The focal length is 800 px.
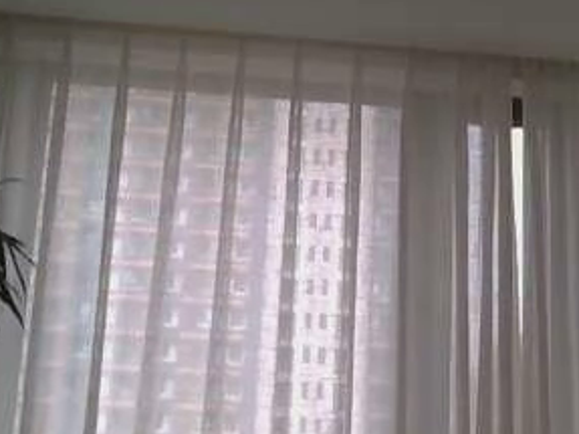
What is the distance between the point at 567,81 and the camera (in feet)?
8.837

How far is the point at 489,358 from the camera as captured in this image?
2.433 m

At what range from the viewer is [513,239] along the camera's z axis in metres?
2.536

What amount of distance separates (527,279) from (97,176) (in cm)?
139.8

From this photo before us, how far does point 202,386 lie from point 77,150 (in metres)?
0.836

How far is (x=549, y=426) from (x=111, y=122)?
167.7 centimetres

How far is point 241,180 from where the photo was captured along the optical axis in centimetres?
254.9

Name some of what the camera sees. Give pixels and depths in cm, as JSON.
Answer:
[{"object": "curtains", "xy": [376, 307], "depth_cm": 245.7}]

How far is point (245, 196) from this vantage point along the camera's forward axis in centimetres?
253.7

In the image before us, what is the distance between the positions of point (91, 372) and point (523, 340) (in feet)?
4.360

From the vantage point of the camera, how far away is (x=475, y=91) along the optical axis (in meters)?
2.652

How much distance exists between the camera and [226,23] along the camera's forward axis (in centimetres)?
246.2

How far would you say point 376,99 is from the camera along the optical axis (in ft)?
8.632

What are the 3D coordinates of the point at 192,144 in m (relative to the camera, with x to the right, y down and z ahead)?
(-0.299, -0.227, 2.577)

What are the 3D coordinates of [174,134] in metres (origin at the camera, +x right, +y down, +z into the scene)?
(-0.357, -0.259, 2.583)
